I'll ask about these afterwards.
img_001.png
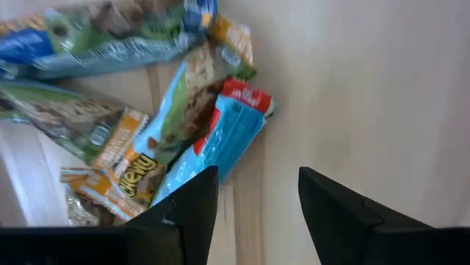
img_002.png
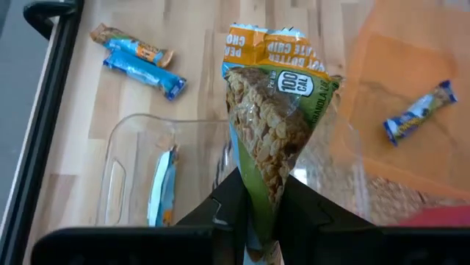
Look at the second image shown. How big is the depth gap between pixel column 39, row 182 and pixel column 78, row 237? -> 297 mm
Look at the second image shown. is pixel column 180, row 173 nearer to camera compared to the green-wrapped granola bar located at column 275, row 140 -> nope
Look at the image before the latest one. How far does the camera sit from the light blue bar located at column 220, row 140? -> 132 mm
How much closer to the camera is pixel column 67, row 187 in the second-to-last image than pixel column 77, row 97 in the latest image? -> 218 mm
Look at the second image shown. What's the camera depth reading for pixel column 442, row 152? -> 340 mm
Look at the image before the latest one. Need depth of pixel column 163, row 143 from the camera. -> 133 mm
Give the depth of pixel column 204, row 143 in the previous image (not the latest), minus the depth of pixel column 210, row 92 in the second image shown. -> -236 mm
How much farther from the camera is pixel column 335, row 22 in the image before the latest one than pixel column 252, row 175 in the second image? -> 52 mm
